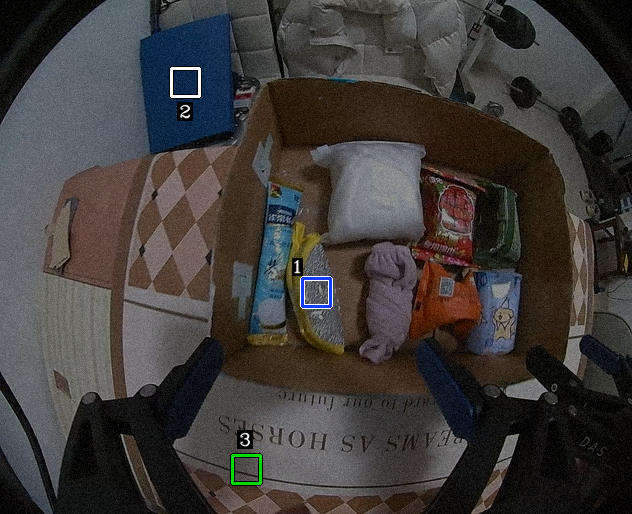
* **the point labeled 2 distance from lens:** 17.9 inches
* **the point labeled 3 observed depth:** 9.1 inches
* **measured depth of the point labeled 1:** 8.2 inches
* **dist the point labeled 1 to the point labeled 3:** 10.5 inches
